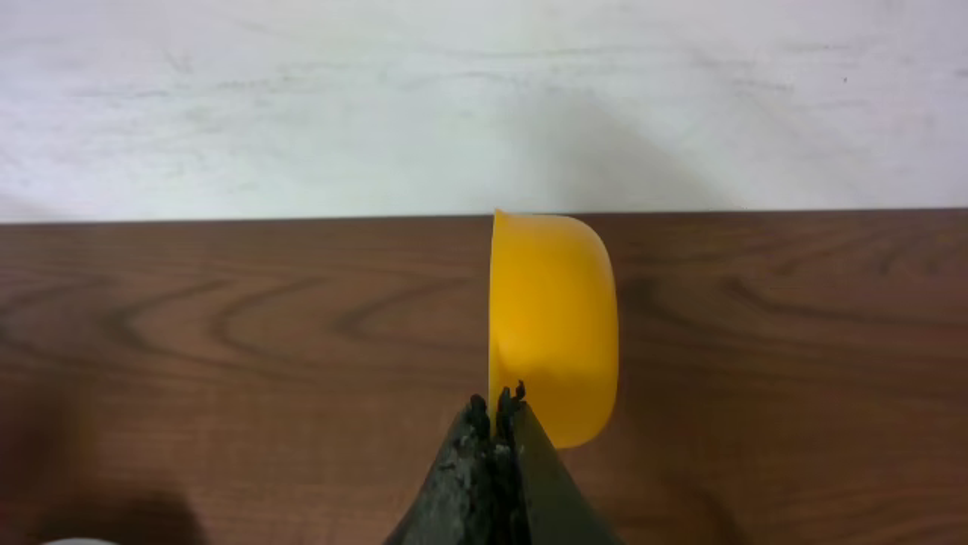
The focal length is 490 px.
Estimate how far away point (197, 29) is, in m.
0.301
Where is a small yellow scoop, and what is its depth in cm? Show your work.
Position in the image: (552, 282)
Edge pixels: (490, 329), (616, 329)
Size in pixels = 616 - 490 = 126 px
Actual size ≈ 3.0 cm
Distance = focal length × actual size / size in pixels = 490 × 3.0 / 126 = 11.7 cm
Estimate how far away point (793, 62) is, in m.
0.313
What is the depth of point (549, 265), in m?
0.115
